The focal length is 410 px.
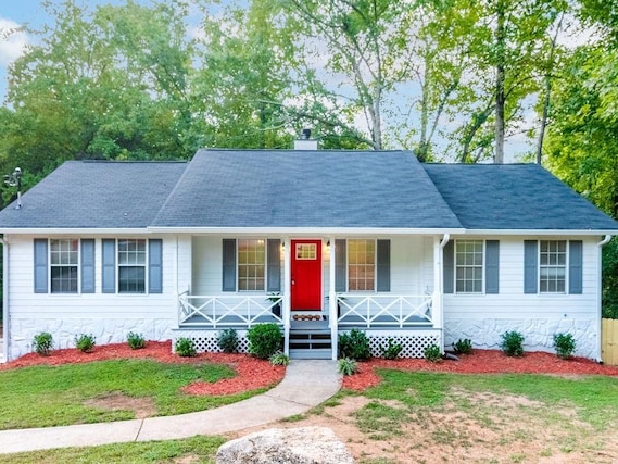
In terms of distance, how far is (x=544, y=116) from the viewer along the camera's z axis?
63.0 ft

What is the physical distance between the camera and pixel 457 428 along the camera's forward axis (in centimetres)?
603

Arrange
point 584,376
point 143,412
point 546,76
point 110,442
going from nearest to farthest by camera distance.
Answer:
point 110,442, point 143,412, point 584,376, point 546,76

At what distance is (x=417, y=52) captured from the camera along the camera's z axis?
21.6 m

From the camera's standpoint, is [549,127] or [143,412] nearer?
[143,412]

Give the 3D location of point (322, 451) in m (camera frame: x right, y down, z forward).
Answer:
(0.11, 1.95, 3.68)

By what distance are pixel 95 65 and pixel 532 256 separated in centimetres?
2538

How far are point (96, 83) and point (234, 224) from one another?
19.3 meters

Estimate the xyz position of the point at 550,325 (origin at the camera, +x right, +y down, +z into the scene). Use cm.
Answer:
(634, 245, 1092)

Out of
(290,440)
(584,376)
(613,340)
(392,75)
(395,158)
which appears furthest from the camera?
(392,75)

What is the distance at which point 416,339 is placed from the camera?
1002 centimetres

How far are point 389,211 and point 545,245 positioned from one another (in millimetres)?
4369

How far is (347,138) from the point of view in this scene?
70.3 feet

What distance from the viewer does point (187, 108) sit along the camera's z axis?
22111 mm

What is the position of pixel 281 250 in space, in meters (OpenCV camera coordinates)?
(-0.76, 0.51, 11.45)

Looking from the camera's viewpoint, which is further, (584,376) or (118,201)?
(118,201)

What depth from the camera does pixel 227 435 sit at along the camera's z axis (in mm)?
5696

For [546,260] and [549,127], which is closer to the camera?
[546,260]

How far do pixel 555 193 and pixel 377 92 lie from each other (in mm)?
11973

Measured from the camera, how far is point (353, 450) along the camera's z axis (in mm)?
5258

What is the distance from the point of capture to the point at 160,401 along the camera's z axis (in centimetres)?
703

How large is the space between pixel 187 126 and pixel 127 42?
5951 millimetres

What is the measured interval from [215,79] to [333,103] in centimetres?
614
